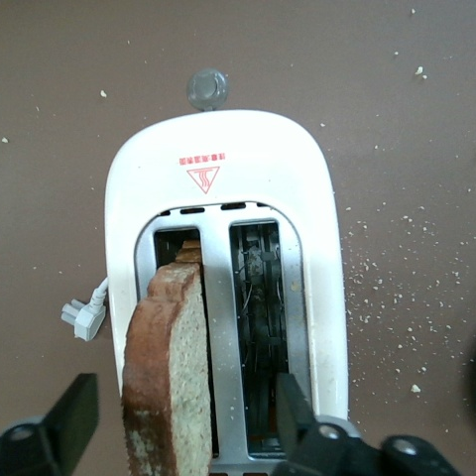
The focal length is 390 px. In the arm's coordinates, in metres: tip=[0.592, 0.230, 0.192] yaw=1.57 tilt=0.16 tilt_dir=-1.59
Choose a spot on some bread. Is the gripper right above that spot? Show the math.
Bread: pixel (165, 372)
Going straight down, the gripper lands at: (187, 387)
Gap right in the picture ≈ -0.003 m
Gap up in the picture ≈ 0.017 m
Picture right, in the arm's axes = (cos(yaw), sin(yaw)) = (cos(1.57), sin(1.57)) = (0.001, 1.000)
Picture up, in the arm's axes = (-sin(yaw), cos(yaw)) = (-1.000, 0.001)
Move = gap right × picture right + gap up × picture up = -0.003 × (0.001, 1.000) + 0.017 × (-1.000, 0.001) = (-0.017, -0.003) m
New position = tip + move = (0.592, 0.230) + (-0.017, -0.003) = (0.575, 0.227) m
Distance to move = √((-0.017)² + (-0.003)²) = 0.017 m
Lined up (within 0.02 m)? 0.017 < 0.02, so yes
